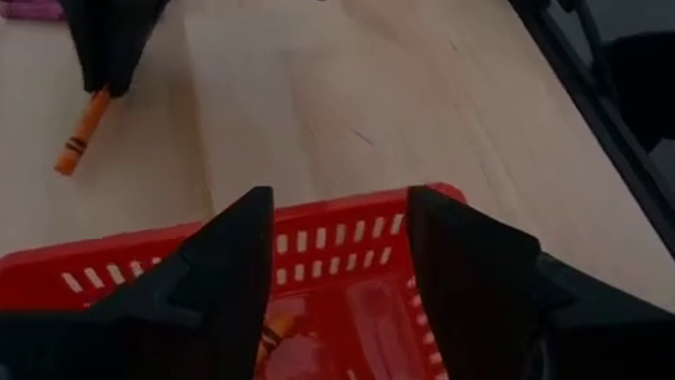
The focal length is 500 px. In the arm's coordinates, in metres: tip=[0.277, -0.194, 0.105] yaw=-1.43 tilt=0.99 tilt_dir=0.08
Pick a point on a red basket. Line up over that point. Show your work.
Red basket: pixel (359, 348)
Going straight down, the gripper lands at: (308, 340)
Offset right in the image ~ 0.020 m
Offset up in the image ~ -0.003 m
Image right, in the arm's axes = (cos(yaw), sin(yaw)) = (cos(-1.43), sin(-1.43)) = (0.140, -0.990)
Image up, in the arm's axes = (-sin(yaw), cos(yaw)) = (0.990, 0.140)
Move = offset right * image right + offset up * image up = 0.020 * (0.140, -0.990) + (-0.003) * (0.990, 0.140) = (0.000, -0.020) m
Goal = tip + move = (0.277, -0.194) + (0.000, -0.020) = (0.277, -0.214) m
Length of the move = sqrt(0.000**2 + (-0.020)**2) = 0.02000 m
Lined up before the move (within 0.02 m)? 0.02000 >= 0.02, so no
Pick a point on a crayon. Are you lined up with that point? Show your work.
Crayon: pixel (75, 146)
Going straight down, the gripper lands at: (308, 340)
Offset right in the image ~ -0.106 m
Offset up in the image ~ 0.078 m
Image right, in the arm's axes = (cos(yaw), sin(yaw)) = (cos(-1.43), sin(-1.43)) = (0.140, -0.990)
Image up, in the arm's axes = (-sin(yaw), cos(yaw)) = (0.990, 0.140)
Move = offset right * image right + offset up * image up = -0.106 * (0.140, -0.990) + 0.078 * (0.990, 0.140) = (0.062, 0.116) m
Goal = tip + move = (0.277, -0.194) + (0.062, 0.116) = (0.339, -0.078) m
Length of the move = sqrt(0.062**2 + 0.116**2) = 0.132 m
Lined up (within 0.02 m)? 0.132 >= 0.02, so no
